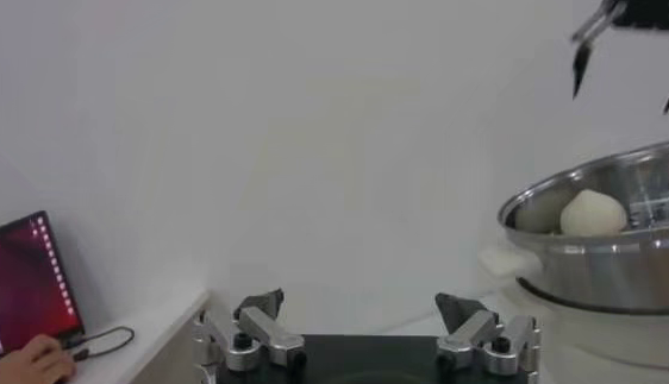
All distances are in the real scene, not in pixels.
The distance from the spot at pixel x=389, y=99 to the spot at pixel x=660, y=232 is 491 millimeters.
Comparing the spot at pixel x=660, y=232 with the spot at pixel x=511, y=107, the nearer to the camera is the spot at pixel x=660, y=232.
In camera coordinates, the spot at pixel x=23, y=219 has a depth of 751 millimeters.
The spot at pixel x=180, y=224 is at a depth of 761 millimeters.
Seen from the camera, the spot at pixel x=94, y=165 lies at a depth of 758 millimeters.
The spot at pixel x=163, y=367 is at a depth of 792 millimeters.
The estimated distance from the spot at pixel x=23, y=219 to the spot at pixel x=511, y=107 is 934 millimeters.
